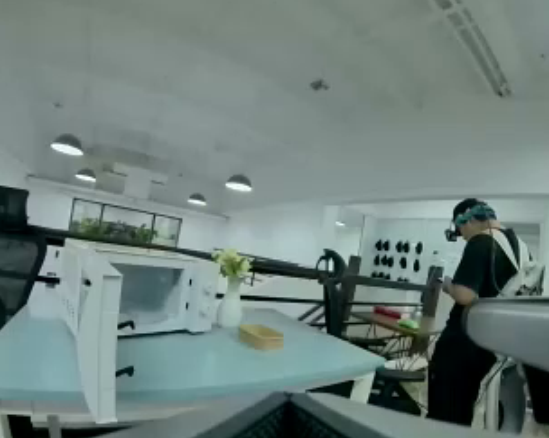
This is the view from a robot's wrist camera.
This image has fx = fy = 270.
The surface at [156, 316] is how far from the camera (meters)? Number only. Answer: 0.800
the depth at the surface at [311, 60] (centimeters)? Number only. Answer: 302.8
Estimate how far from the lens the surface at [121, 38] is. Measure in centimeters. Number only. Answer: 267.1
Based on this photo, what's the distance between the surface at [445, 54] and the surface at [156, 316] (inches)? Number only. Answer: 137.0
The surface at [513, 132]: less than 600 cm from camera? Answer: yes
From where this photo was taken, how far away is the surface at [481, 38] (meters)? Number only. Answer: 2.012
